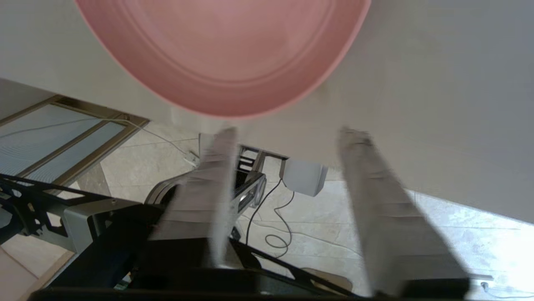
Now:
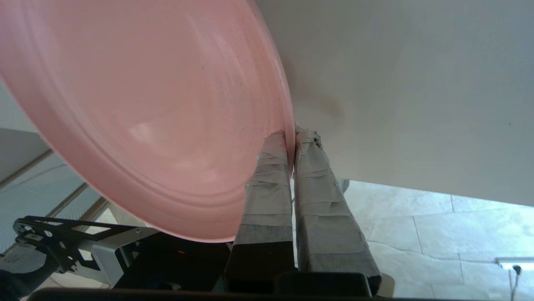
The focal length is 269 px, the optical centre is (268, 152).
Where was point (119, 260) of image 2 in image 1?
[90, 227]
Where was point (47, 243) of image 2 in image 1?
[14, 202]
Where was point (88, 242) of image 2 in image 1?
[60, 206]
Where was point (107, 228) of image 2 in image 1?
[82, 195]
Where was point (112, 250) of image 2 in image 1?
[84, 216]
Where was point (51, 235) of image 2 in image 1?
[19, 195]
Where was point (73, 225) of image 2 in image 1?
[45, 187]
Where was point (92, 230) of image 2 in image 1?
[65, 195]
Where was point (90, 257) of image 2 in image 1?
[58, 223]
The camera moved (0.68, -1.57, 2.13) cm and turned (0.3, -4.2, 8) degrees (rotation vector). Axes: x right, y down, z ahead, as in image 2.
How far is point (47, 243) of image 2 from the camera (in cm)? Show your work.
Same point in image 1: (14, 202)
Lens distortion: small
With the camera's turn undone = (14, 202) rotated by (-0.3, 4.2, -8) degrees = (57, 232)
Parallax in y = 232 - 243 = -11 px
Pixels from centre = 232 - 152 = 80 px
Depth = (focal length * move down - pixels from centre * move ahead) / parallax = (269 * (-1.57) - 80 * 2.13) / (-11) = (-422.33 - 170.4) / (-11) = -592.73 / (-11) = 53.9 cm
